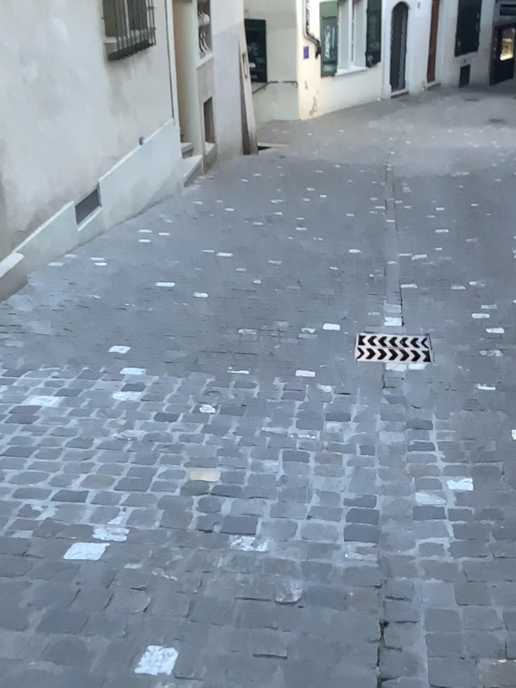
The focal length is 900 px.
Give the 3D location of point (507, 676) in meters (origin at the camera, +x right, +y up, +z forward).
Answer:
(0.55, -0.74, 1.95)

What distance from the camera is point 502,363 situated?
4.06 metres

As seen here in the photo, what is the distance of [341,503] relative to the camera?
2.80m

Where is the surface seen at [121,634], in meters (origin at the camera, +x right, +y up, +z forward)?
(-0.32, -0.68, 2.11)

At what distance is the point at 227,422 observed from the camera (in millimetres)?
3419

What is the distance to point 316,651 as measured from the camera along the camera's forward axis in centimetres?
207

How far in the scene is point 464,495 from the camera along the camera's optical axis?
2.83 m

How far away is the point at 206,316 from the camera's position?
4819 mm

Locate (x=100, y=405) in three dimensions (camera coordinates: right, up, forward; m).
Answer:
(-0.62, -0.24, 3.56)

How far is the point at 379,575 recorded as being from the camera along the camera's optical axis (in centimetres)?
240

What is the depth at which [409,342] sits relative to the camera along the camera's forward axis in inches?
173

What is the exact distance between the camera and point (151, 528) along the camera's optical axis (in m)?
2.61

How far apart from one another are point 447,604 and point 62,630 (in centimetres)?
95

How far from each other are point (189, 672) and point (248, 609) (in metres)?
0.29
